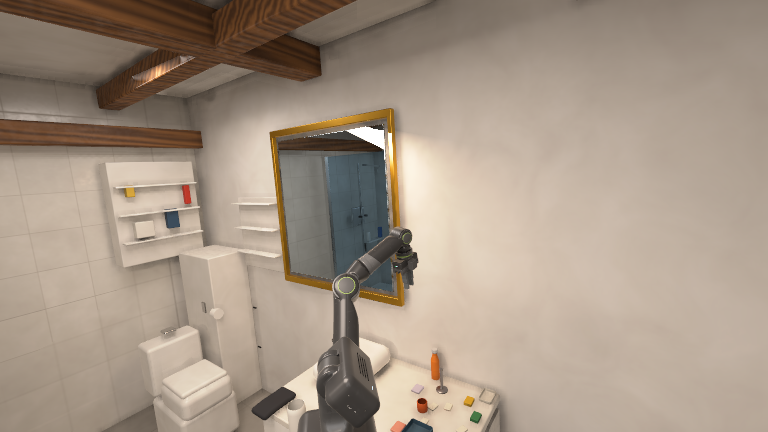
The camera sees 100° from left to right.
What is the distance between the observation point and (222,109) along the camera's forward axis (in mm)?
2987

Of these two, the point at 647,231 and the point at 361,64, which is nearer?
the point at 647,231

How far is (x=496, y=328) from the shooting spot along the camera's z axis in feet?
5.801

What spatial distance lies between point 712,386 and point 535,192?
3.306 feet

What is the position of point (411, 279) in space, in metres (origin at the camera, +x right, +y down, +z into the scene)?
(0.111, 0.255, 1.310)

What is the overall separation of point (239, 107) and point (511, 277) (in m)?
2.563

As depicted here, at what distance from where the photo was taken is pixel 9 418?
7.934 ft

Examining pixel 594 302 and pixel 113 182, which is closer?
pixel 594 302

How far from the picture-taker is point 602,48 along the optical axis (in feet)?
4.356

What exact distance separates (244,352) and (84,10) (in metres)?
2.827

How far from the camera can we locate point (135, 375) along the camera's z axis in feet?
10.008

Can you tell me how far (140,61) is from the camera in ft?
7.114

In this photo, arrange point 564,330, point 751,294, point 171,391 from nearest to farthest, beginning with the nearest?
point 751,294, point 564,330, point 171,391

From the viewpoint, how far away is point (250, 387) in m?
3.193

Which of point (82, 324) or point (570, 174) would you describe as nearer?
point (570, 174)

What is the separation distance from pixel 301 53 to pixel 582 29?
1.557 m

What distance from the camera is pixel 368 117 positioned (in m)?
1.992

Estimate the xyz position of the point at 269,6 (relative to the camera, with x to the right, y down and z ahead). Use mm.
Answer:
(-482, -882, 1372)

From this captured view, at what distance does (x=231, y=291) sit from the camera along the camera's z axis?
3.005m

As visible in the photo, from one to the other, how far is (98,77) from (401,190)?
2583 millimetres

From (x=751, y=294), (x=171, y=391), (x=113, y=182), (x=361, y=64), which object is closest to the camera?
(x=751, y=294)

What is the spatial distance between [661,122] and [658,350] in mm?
936

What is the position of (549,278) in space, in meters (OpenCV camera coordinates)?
(0.800, 0.302, 1.575)
